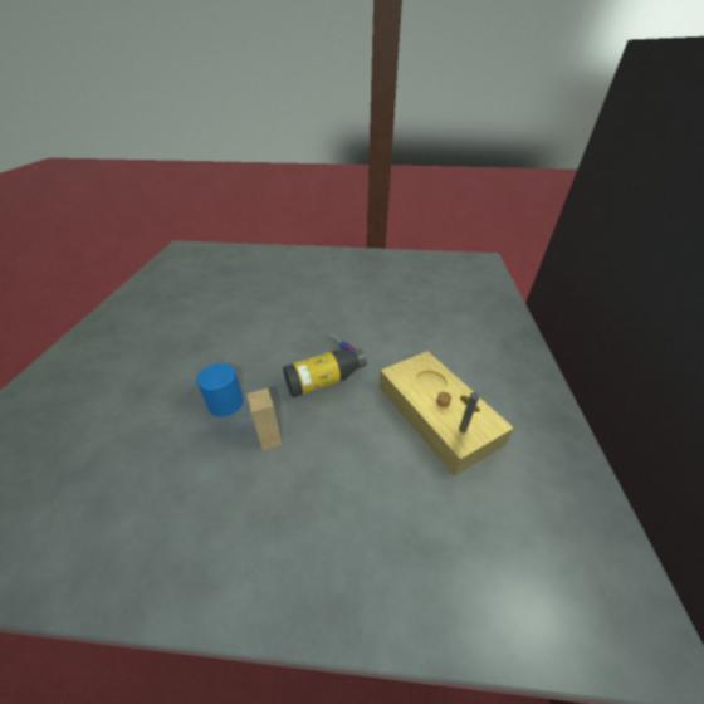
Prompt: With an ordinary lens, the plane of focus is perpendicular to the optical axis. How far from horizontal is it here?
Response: Approx. 49 degrees

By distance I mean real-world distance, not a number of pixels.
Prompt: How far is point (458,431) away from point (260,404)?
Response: Approx. 25.1 centimeters

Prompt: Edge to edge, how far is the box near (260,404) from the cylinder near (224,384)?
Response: Approx. 5.5 centimeters

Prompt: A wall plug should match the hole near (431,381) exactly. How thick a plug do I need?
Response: Approx. 4.6 centimeters

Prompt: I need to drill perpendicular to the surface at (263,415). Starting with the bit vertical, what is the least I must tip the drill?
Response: Approx. 89 degrees

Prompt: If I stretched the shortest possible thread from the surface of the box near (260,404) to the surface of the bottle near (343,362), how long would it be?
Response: Approx. 4.8 centimeters

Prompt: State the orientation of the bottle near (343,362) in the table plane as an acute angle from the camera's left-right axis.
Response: Approx. 26 degrees

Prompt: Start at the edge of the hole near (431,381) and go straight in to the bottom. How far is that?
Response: Approx. 0.5 centimeters

